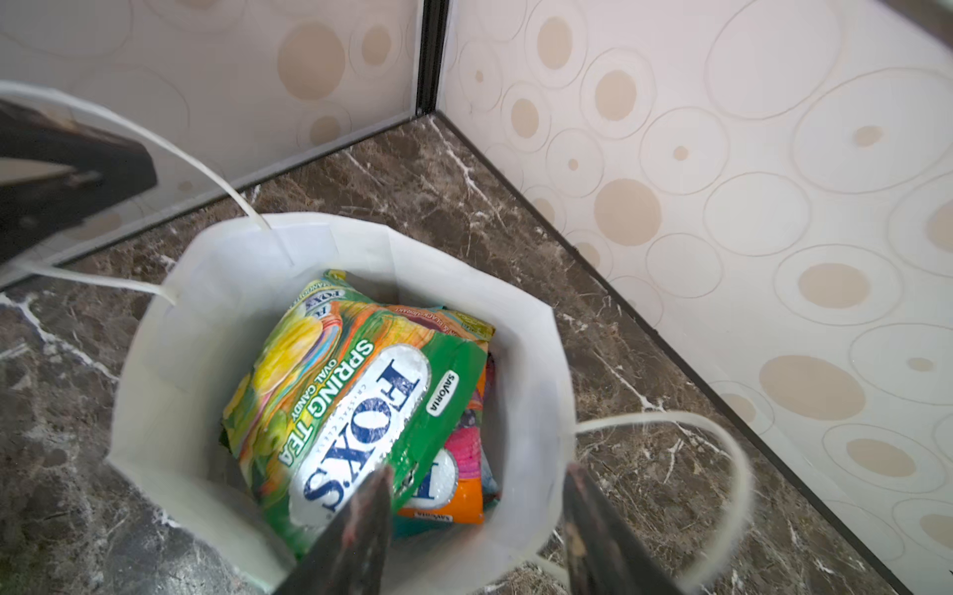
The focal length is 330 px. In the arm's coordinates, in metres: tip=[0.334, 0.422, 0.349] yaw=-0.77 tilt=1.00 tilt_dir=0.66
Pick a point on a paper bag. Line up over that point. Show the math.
Paper bag: at (170, 361)
Spot straight below the gripper: (428, 491)
Offset right in the image: about -0.134 m
Offset up in the image: about 0.052 m
Image right, in the arm's axes = (cos(yaw), sin(yaw)) = (cos(-0.77), sin(-0.77)) = (0.718, -0.696)
Image up, in the arm's axes = (-sin(yaw), cos(yaw)) = (0.696, 0.718)
Move = offset right * image right + offset up * image up = -0.134 * (0.718, -0.696) + 0.052 * (0.696, 0.718) = (-0.060, 0.131) m
Goal = tip + move = (0.334, 0.422) + (-0.060, 0.131) = (0.274, 0.553) m
Distance to move = sqrt((-0.060)^2 + 0.131^2) = 0.144 m
Lined up already (within 0.02 m)? 0.144 >= 0.02, so no
